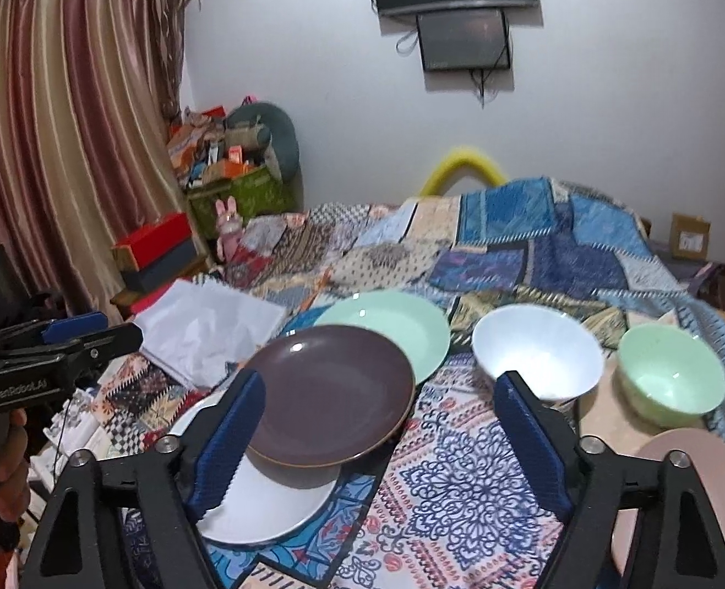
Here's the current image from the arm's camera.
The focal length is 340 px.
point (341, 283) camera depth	0.710 m
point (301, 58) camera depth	1.429 m
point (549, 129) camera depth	1.219 m
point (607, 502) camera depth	0.048 m
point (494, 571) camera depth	0.168 m
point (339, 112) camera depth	1.540 m
